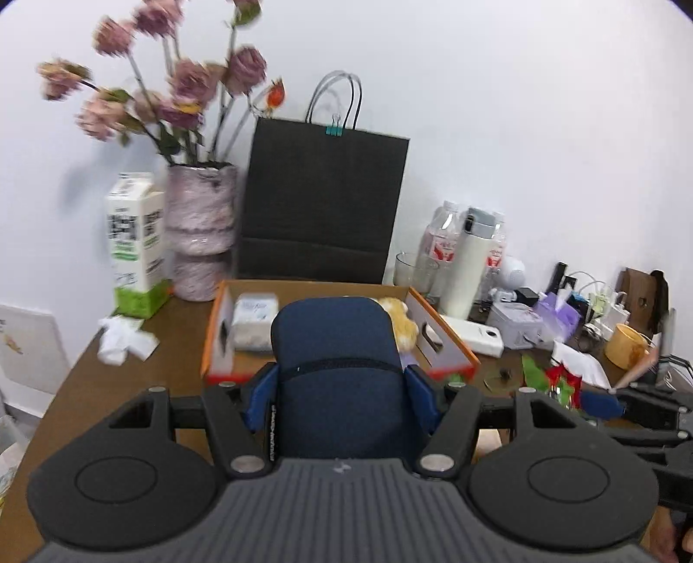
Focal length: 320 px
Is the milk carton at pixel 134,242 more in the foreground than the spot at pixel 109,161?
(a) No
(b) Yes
(b) Yes

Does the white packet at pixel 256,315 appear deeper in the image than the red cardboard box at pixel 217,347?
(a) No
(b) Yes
(b) Yes

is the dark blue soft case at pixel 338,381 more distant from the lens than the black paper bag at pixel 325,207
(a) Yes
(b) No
(b) No

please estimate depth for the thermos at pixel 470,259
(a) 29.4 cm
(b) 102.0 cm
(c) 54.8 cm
(c) 54.8 cm

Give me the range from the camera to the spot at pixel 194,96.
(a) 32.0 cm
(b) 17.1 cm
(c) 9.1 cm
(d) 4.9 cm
(a) 32.0 cm

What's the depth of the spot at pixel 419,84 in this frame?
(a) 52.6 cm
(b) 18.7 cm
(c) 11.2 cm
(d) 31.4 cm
(a) 52.6 cm

